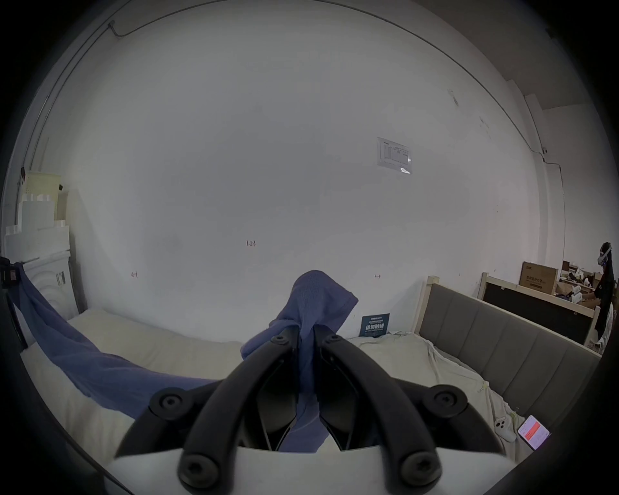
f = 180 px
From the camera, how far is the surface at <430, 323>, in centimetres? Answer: 77.6 centimetres
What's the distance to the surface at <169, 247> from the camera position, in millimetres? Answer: 668 millimetres
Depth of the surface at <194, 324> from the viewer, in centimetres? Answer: 72.0 centimetres
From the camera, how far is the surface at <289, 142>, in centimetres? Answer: 71.7 centimetres
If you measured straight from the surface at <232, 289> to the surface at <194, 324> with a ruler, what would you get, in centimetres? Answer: 28.0 centimetres
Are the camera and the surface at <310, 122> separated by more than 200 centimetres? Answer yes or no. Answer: no
